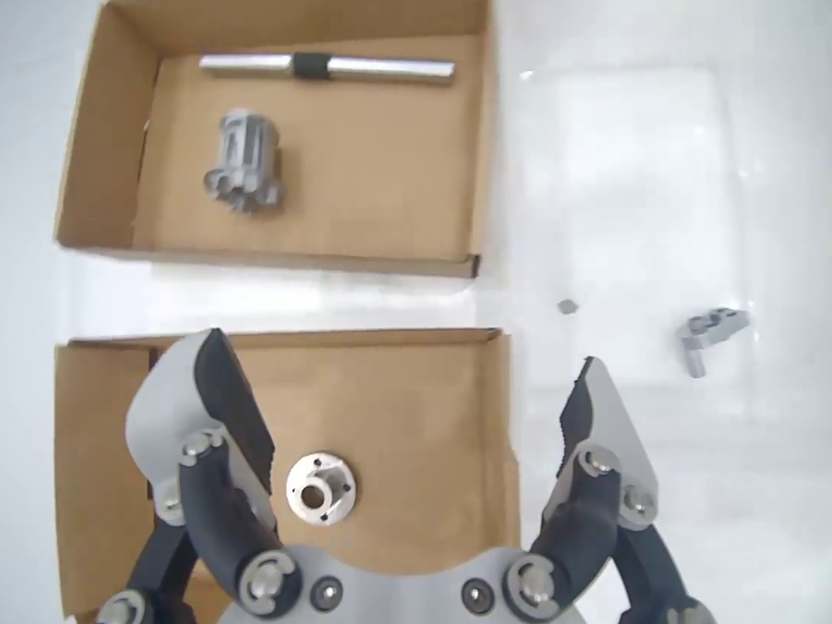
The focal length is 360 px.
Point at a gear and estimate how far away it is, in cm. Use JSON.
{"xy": [245, 173], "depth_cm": 26.4}
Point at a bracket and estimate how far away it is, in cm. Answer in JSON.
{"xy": [712, 327], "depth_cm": 23.0}
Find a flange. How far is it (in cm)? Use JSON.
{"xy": [319, 491], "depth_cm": 27.8}
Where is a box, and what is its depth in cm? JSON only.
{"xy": [422, 426], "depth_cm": 27.1}
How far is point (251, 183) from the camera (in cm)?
26.7
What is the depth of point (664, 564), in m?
0.07
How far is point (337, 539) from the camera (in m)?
0.28
